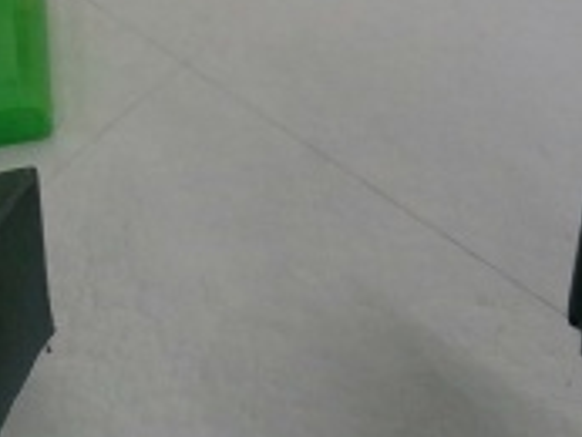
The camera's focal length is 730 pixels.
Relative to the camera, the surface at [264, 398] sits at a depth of 13 centimetres.
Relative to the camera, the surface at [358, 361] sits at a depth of 14 centimetres.
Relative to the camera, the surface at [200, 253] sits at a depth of 14 centimetres.
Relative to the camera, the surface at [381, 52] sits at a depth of 17 centimetres.
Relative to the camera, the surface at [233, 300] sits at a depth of 14 centimetres.
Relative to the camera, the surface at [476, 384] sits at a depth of 13 centimetres.
